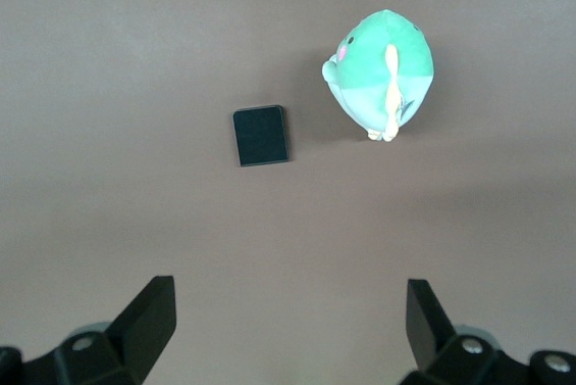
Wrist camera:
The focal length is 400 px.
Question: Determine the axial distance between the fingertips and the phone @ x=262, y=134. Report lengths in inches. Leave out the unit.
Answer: 16.7

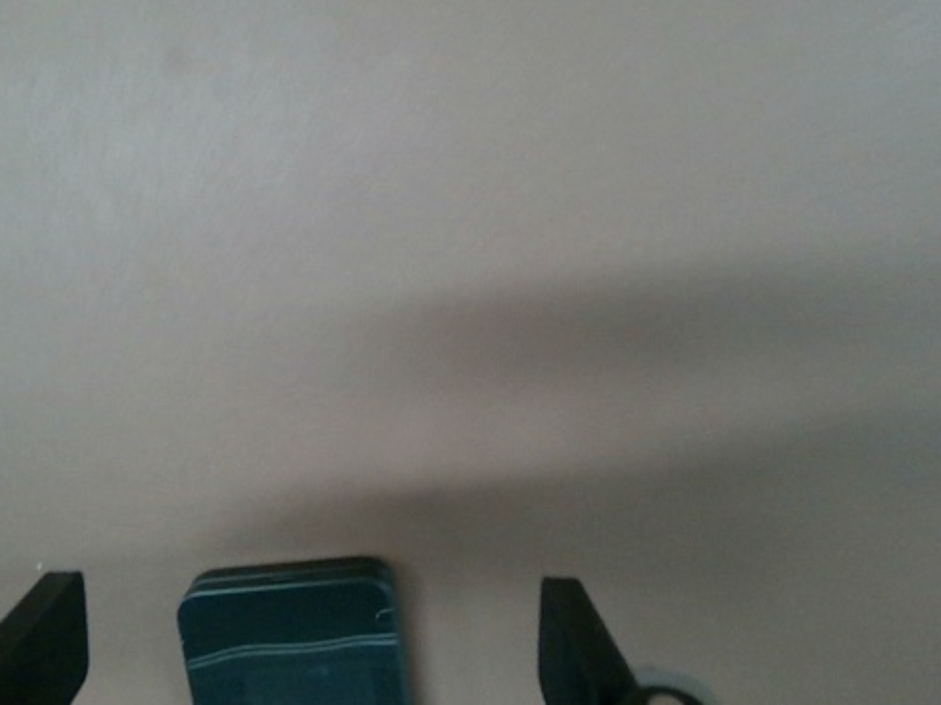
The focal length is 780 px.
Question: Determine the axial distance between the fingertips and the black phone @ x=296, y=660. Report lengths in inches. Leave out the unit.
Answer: 3.1

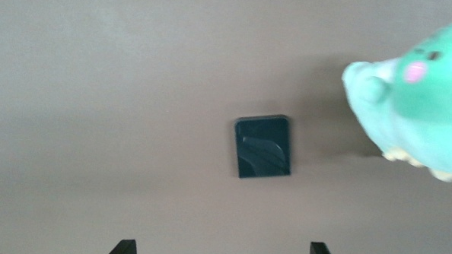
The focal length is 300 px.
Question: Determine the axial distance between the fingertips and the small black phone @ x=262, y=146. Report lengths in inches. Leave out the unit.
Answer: 9.6

